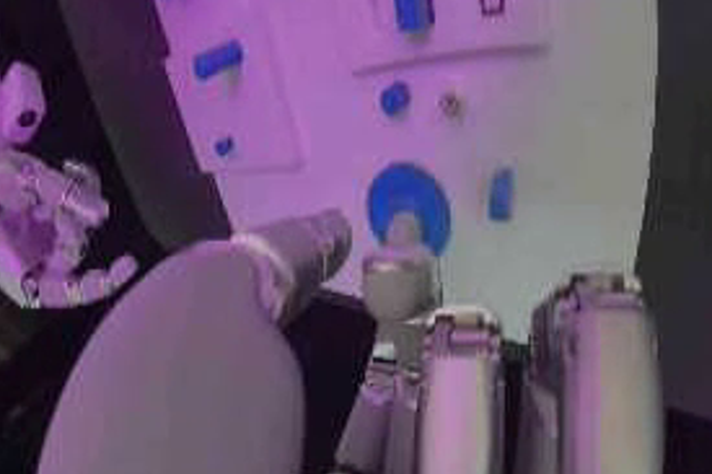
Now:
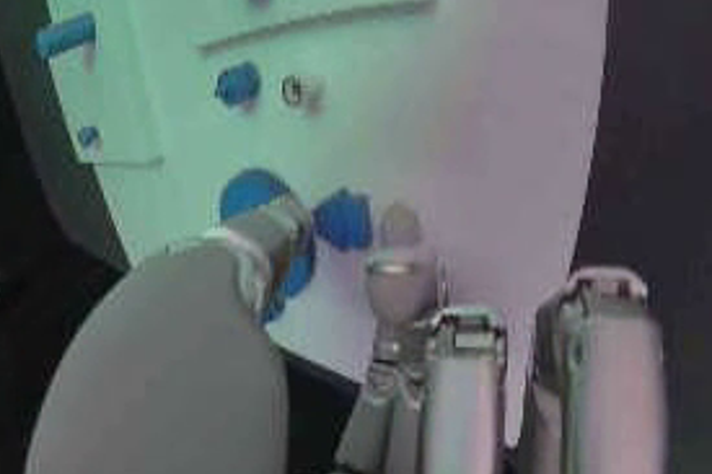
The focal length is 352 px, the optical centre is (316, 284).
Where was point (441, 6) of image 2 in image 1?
[550, 50]
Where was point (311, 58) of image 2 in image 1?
[459, 81]
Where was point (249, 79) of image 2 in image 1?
[407, 96]
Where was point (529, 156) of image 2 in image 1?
[611, 145]
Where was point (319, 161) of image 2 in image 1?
[463, 157]
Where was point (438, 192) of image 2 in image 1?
[551, 174]
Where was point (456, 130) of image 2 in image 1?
[563, 131]
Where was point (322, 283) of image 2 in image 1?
[457, 253]
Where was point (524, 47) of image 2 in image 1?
[605, 74]
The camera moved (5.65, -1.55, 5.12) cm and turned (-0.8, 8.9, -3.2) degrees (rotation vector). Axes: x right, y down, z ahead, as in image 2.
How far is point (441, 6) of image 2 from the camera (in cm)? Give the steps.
Match in image 1: (550, 50)
Lens distortion: too large to triangulate
Depth by eye: about 9.6 cm
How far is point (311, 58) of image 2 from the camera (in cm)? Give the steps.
Match in image 1: (459, 81)
Lens distortion: too large to triangulate
Depth by eye: about 12.9 cm
